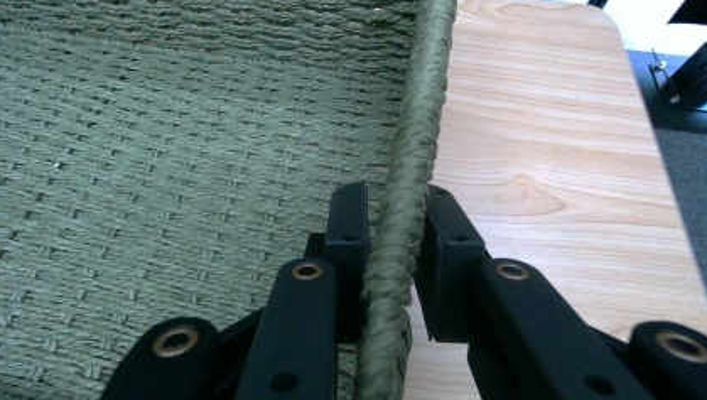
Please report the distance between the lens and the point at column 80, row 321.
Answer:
0.140 meters
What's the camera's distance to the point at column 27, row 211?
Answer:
0.174 meters
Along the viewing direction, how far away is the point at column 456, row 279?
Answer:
0.076 meters
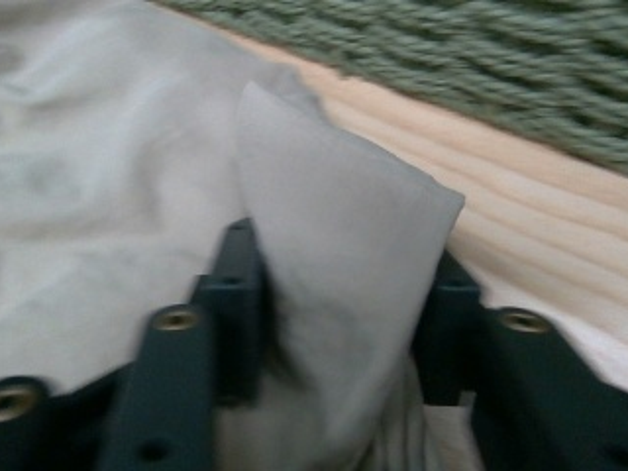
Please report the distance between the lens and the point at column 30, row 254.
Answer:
0.105 meters
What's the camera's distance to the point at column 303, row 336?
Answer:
0.083 meters
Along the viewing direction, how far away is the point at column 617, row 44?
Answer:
0.101 meters
